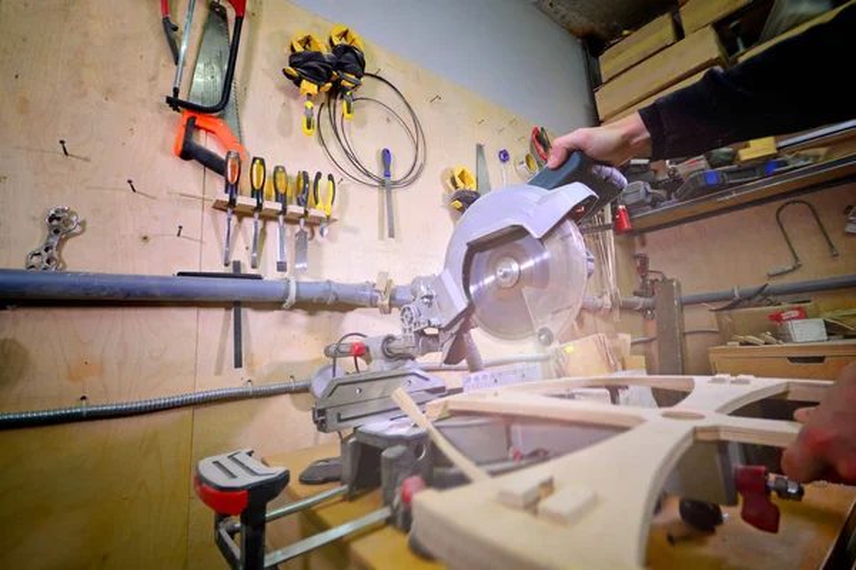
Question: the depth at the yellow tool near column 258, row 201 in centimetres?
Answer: about 84 cm

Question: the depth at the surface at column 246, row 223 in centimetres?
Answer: about 88 cm

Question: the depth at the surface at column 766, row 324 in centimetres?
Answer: about 130 cm

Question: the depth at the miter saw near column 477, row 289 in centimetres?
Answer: about 69 cm

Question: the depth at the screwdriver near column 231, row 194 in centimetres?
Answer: about 82 cm

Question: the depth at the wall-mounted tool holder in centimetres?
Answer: about 87 cm

